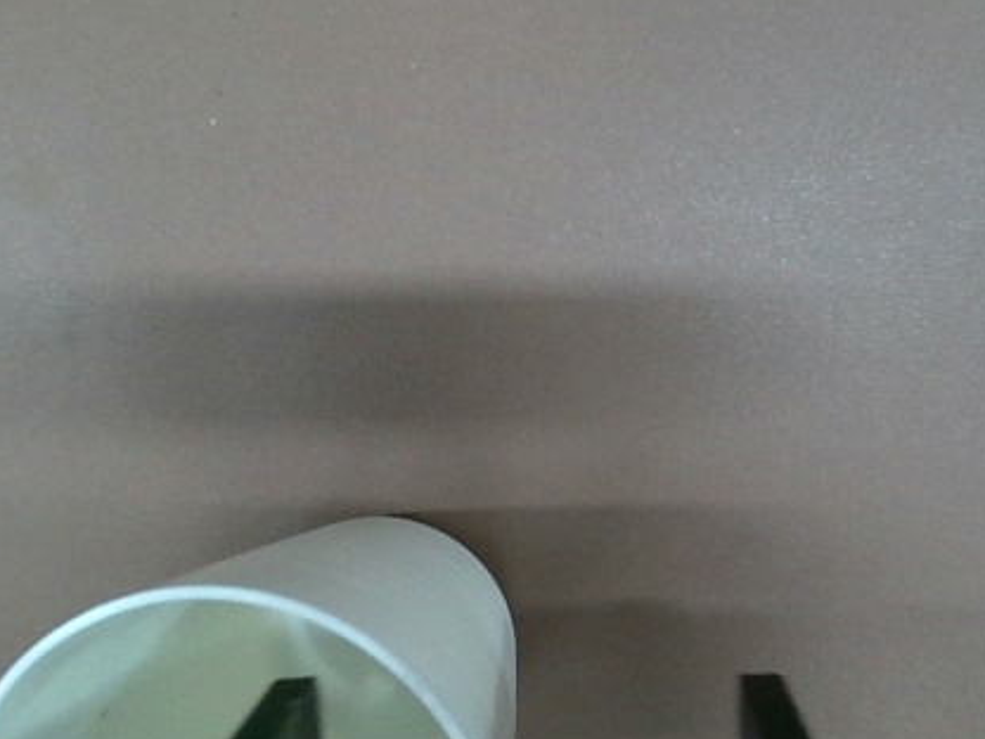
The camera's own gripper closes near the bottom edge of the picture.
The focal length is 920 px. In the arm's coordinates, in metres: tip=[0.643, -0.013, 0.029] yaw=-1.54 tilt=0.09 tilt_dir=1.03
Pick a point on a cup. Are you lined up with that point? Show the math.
Cup: pixel (375, 607)
Where the gripper would land: (527, 709)
Offset right in the picture ≈ -0.016 m
Offset up in the picture ≈ 0.030 m
Picture right, in the arm's axes = (cos(yaw), sin(yaw)) = (cos(-1.54), sin(-1.54)) = (0.031, -1.000)
Picture up, in the arm's axes = (-sin(yaw), cos(yaw)) = (1.000, 0.031)
Move = offset right × picture right + offset up × picture up = -0.016 × (0.031, -1.000) + 0.030 × (1.000, 0.031) = (0.030, 0.017) m
Target = tip + move = (0.643, -0.013) + (0.030, 0.017) = (0.673, 0.004) m
Distance to move = √(0.030² + 0.017²) = 0.034 m
Lined up (within 0.02 m)? 0.034 ≥ 0.02, so no
